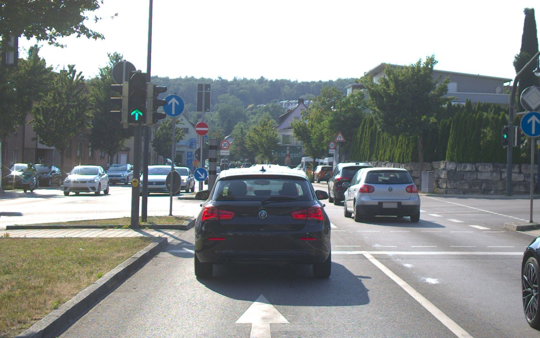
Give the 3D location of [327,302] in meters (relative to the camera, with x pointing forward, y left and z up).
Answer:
(10.69, -0.63, -1.45)

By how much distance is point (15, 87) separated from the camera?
174ft

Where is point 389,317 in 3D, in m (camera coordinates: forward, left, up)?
(9.71, -1.19, -1.46)

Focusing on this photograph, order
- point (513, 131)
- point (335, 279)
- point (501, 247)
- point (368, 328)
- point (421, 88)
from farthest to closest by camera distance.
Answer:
1. point (421, 88)
2. point (513, 131)
3. point (501, 247)
4. point (335, 279)
5. point (368, 328)

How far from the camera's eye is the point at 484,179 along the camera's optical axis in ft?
165

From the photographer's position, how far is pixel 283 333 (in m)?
8.99

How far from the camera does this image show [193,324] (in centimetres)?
921

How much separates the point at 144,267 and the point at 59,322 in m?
5.24

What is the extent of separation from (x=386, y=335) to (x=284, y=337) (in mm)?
925

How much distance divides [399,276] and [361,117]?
214 ft

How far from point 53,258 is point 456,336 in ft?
24.3

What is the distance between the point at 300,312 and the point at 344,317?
49cm

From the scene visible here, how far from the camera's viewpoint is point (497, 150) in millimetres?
50136

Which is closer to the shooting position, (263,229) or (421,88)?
(263,229)

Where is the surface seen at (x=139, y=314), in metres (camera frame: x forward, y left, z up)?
(9.77, 1.30, -1.44)

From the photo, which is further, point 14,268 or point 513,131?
point 513,131

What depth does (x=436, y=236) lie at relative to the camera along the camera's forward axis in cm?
2085

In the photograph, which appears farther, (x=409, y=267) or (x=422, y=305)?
(x=409, y=267)

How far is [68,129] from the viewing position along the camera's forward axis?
69.5 metres

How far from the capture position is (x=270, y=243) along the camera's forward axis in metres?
11.6

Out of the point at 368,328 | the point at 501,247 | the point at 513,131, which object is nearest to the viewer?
the point at 368,328

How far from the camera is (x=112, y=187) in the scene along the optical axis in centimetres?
4901

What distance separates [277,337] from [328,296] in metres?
2.79
